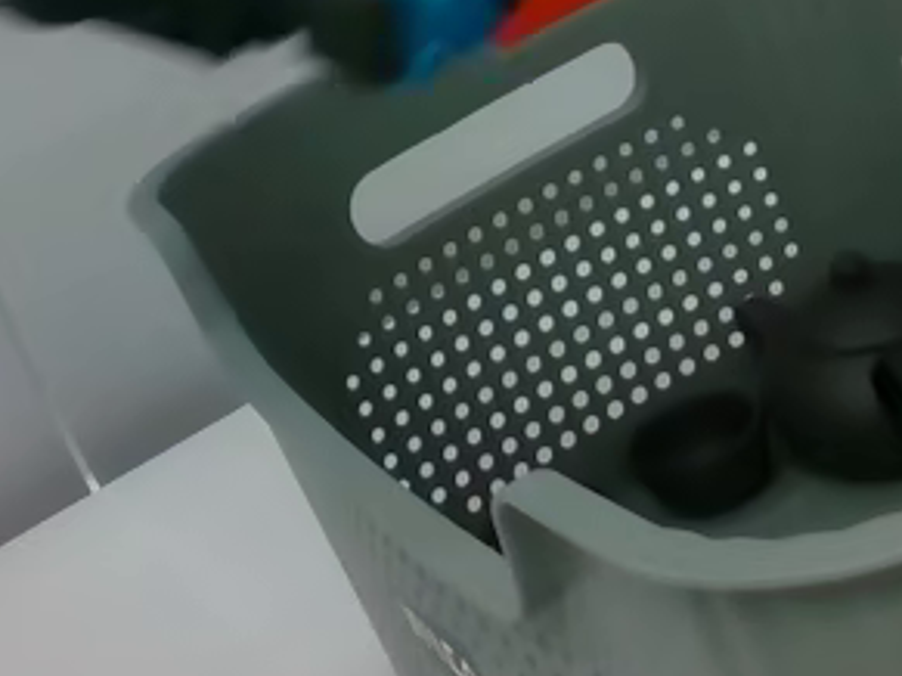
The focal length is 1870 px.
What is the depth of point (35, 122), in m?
0.836
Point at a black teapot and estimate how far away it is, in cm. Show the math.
Position in the image: (841, 348)
Edges: (816, 469), (864, 257)
Apparent span = √((864 - 816)² + (469 - 257)²) = 217 px
Physical span ≈ 7.0 cm
Distance from the camera = focal length × physical span / apparent span = 1870 × 7.0 / 217 = 60.3 cm
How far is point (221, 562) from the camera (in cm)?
74.3
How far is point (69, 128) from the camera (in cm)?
84.0
